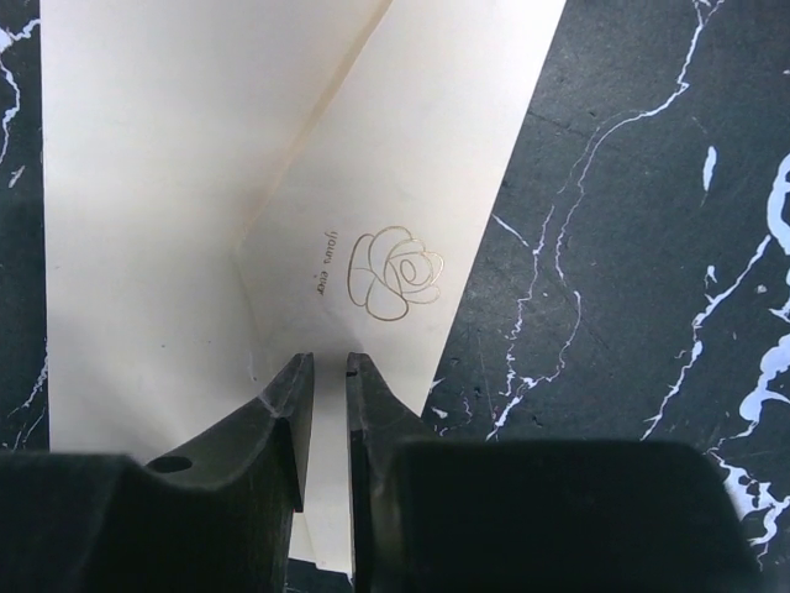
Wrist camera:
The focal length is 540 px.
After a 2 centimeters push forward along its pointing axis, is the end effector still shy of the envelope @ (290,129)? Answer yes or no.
Yes.
